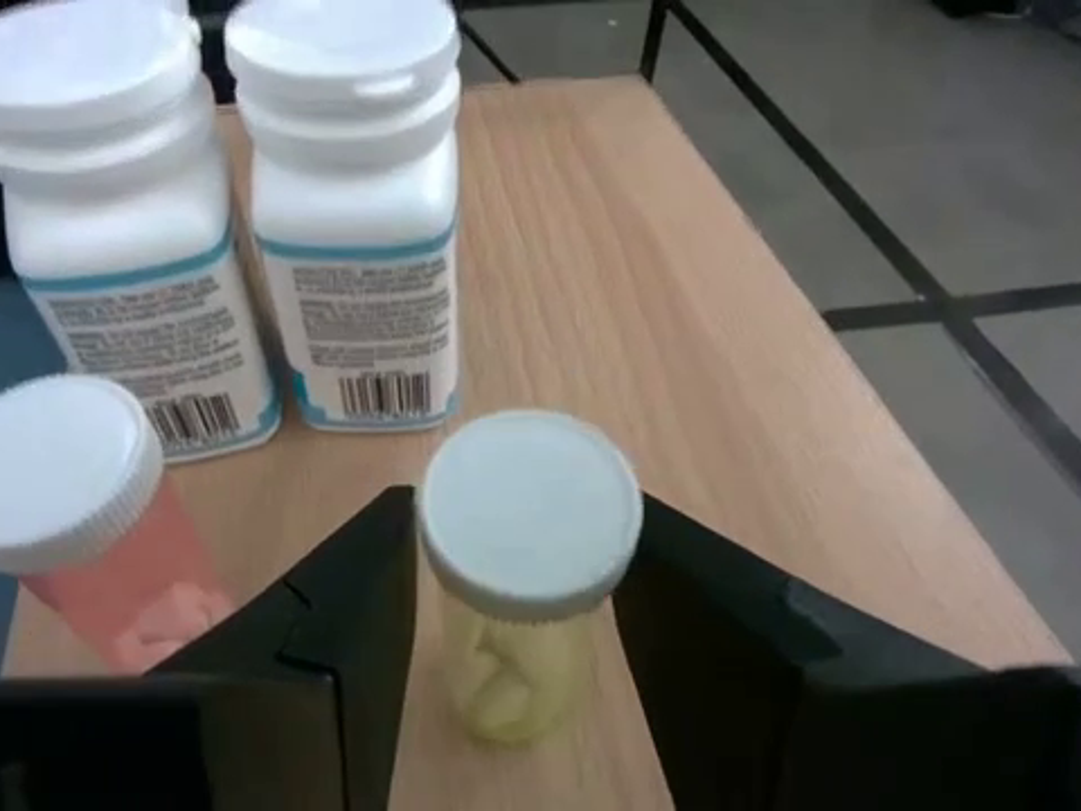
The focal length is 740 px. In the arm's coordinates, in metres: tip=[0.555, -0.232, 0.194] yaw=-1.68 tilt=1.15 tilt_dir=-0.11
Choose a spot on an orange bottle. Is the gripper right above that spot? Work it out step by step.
Orange bottle: at (59, 508)
Going straight down, the gripper lands at: (530, 524)
Gap right in the picture ≈ -0.058 m
Gap up in the picture ≈ -0.012 m, ignoring height (the point only appears above the landing spot because of the viewpoint)
Picture right, in the arm's axes = (cos(yaw), sin(yaw)) = (cos(-1.68), sin(-1.68)) = (-0.109, -0.994)
Picture up, in the arm's axes = (-sin(yaw), cos(yaw)) = (0.994, -0.109)
Move = gap right * picture right + gap up * picture up = -0.058 * (-0.109, -0.994) + (-0.012) * (0.994, -0.109) = (-0.006, 0.059) m
Target = tip + move = (0.555, -0.232) + (-0.006, 0.059) = (0.549, -0.173) m
Length of the move = sqrt((-0.006)^2 + 0.059^2) = 0.059 m
Lined up (within 0.02 m)? 0.059 >= 0.02, so no
